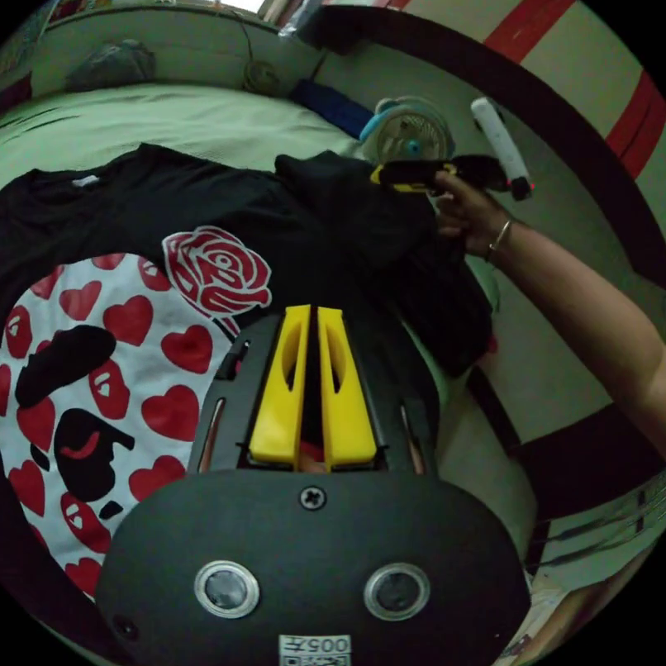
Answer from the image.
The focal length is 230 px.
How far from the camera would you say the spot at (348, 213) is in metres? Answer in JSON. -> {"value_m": 0.345}
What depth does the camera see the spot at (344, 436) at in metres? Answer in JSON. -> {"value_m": 0.069}
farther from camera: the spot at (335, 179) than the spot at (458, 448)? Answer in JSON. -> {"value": false}
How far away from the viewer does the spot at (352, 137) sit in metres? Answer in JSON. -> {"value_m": 1.161}
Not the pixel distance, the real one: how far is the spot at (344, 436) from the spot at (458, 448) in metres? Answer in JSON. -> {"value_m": 1.510}
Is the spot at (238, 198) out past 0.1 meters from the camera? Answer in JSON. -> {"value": true}
